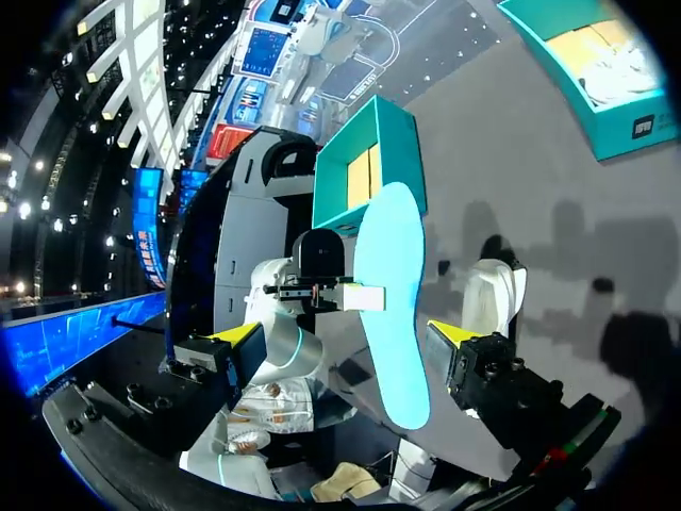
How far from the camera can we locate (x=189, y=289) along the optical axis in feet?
7.150

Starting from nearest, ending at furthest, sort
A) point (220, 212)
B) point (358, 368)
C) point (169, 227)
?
1. point (358, 368)
2. point (220, 212)
3. point (169, 227)

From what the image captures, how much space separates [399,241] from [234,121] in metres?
7.330

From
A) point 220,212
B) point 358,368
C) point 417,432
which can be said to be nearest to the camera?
point 417,432

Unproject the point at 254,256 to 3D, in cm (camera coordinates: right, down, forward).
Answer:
(-104.7, 12.1, 247.1)

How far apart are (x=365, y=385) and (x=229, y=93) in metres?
8.055

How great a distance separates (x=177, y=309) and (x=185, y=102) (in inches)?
253.79

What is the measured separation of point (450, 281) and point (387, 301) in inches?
11.66

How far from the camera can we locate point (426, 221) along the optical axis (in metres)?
0.506

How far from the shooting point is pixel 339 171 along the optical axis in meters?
0.837

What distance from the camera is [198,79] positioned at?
14.848 ft

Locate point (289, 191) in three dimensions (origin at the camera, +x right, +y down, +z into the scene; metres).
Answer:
(-0.221, -0.217, 0.866)

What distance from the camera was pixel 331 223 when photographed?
2.098ft

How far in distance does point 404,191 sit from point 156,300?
238.48 inches

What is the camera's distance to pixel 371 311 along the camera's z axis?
211 mm

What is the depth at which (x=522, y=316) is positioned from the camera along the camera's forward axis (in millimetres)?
280

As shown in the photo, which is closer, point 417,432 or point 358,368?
point 417,432

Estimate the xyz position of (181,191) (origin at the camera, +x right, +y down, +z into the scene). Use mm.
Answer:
(-4365, -1449, 4739)

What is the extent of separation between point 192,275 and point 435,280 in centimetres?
267.1

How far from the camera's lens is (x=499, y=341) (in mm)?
65

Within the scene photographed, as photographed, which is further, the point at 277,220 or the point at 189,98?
the point at 189,98

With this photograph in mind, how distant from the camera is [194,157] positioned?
5.004 meters

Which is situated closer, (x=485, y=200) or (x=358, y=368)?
(x=485, y=200)
